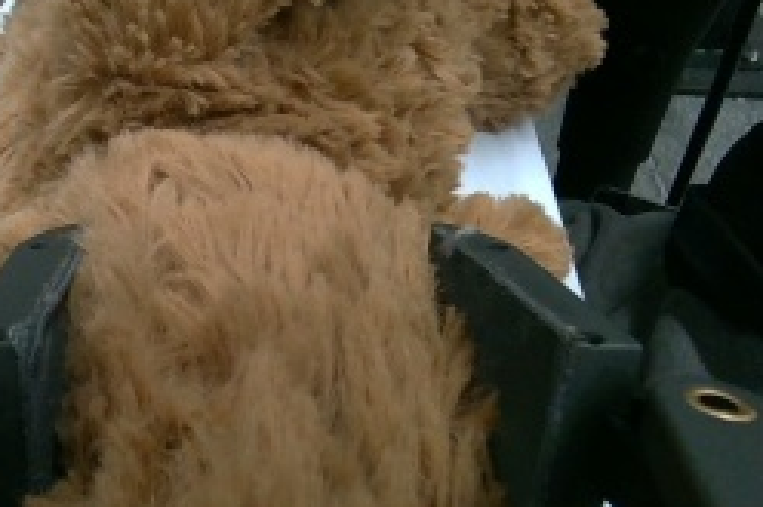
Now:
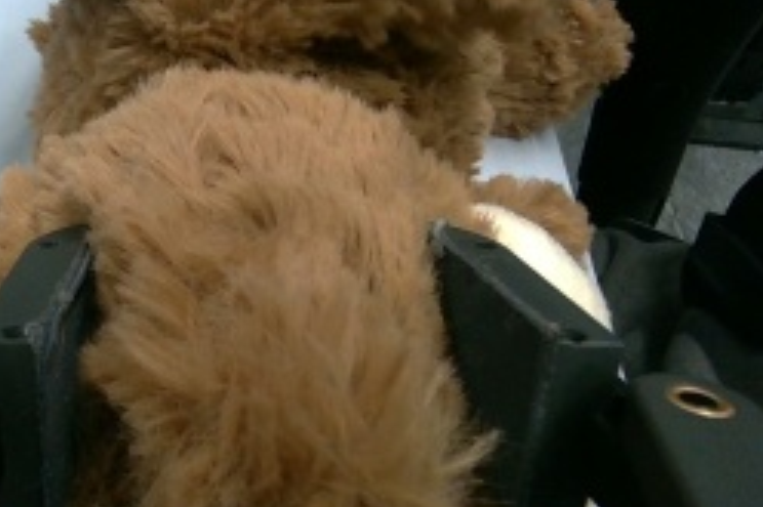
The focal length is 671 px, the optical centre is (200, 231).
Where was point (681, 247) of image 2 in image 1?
[664, 218]
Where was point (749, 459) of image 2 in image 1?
on the gripper
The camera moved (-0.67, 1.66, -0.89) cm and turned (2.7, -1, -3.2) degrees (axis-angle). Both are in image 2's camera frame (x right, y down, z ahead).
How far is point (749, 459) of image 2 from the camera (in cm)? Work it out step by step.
In image 1: it moves with the camera, so can't triangulate
Estimated depth ≈ 5.7 cm
